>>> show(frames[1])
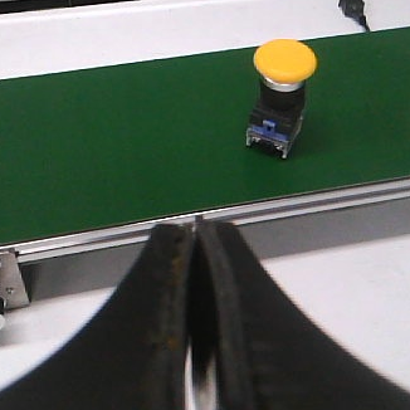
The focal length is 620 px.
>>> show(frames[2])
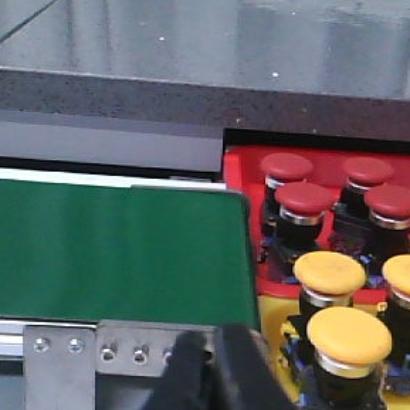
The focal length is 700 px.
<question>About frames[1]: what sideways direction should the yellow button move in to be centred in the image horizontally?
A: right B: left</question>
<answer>B: left</answer>
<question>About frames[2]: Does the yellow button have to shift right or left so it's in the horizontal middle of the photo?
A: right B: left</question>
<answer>B: left</answer>
